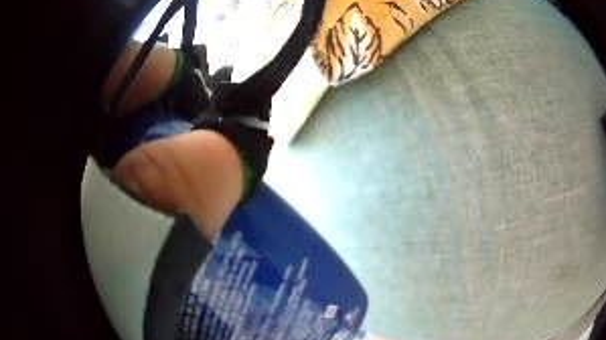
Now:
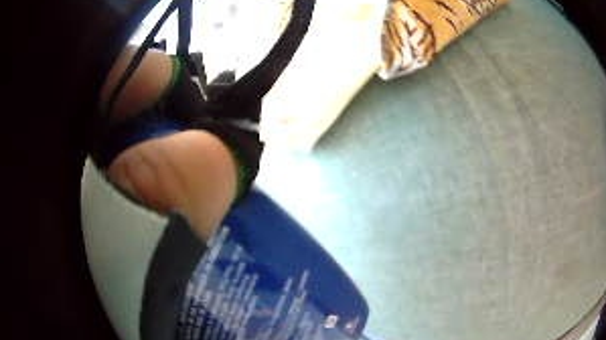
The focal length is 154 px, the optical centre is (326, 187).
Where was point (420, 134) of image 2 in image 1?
[374, 132]
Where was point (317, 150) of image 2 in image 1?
[294, 146]
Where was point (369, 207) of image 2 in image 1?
[335, 198]
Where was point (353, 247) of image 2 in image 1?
[323, 234]
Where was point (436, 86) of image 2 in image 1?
[389, 86]
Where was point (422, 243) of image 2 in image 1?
[379, 233]
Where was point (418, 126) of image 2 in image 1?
[372, 125]
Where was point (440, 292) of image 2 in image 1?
[400, 282]
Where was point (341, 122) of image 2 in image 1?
[311, 121]
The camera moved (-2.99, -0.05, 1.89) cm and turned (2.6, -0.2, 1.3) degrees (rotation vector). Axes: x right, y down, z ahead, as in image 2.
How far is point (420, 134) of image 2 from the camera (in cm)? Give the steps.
Match in image 1: (374, 132)
Lens distortion: too large to triangulate
Depth by eye ≈ 9.3 cm
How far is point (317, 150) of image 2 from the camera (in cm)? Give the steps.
Match in image 1: (294, 146)
Lens distortion: small
Corrected for the turn = (294, 146) rotated by (-2.6, 0.2, -1.3) degrees = (294, 154)
Parallax in x = 294 - 317 = -23 px
Pixels from centre = 294 - 326 = -32 px
Depth = (focal length * move right - pixels from centre * move ahead) / parallax = (154 * (-2.99) - (-32) * 1.89) / (-23) = (-460.46 - (-60.48)) / (-23) = -399.98 / (-23) = 17.4 cm
